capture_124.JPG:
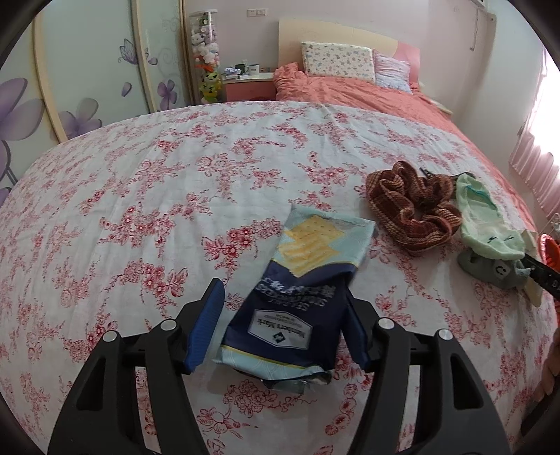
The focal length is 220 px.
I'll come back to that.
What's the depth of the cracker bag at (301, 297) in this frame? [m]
0.102 m
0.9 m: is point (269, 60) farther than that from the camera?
yes
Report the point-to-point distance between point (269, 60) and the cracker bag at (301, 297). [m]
2.235 m
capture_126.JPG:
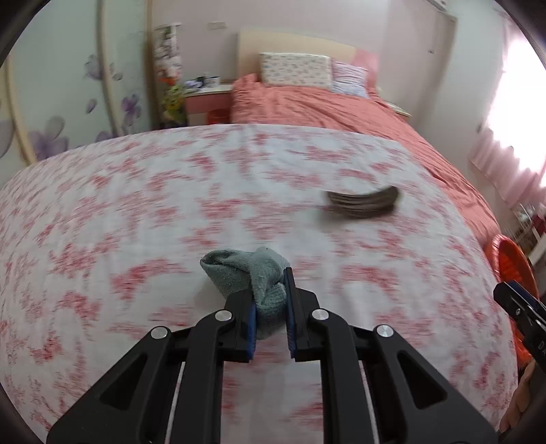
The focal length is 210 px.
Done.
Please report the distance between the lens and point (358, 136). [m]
0.371 m
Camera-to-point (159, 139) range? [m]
0.306 m
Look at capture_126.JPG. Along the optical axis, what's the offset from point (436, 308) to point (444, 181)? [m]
0.698 m
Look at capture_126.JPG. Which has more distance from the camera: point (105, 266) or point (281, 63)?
point (281, 63)
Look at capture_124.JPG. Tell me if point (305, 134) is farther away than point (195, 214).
yes
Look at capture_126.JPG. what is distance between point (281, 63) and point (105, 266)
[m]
2.005 m
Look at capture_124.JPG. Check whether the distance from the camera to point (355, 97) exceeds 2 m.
no
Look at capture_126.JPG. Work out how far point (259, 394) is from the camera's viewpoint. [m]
0.103 m
